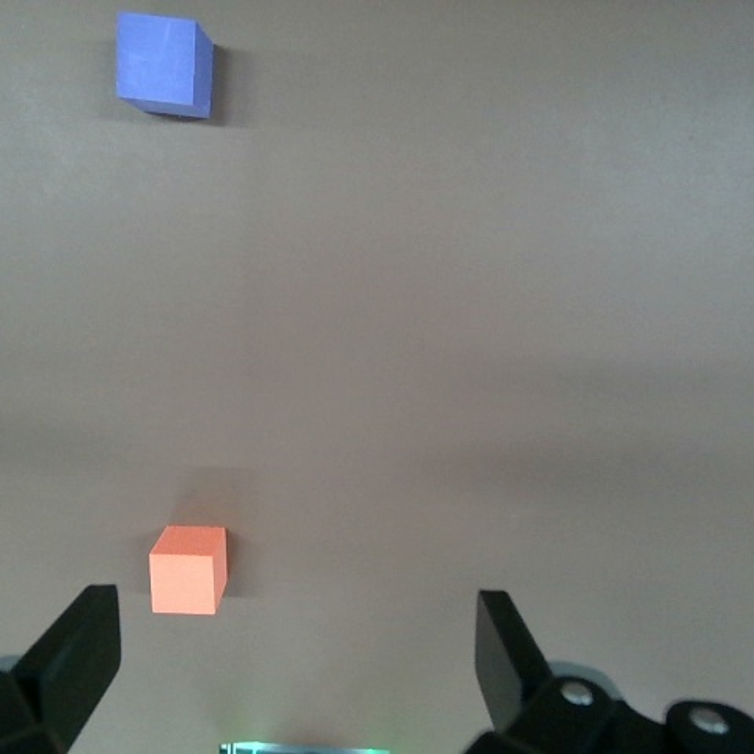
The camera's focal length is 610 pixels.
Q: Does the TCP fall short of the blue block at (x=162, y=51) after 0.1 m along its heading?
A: Yes.
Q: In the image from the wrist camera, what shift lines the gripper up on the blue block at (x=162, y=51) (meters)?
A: Left 0.12 m, up 0.27 m.
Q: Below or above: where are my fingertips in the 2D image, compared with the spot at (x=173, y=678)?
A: Above.
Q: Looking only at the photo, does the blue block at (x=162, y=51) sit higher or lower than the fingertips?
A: Higher.
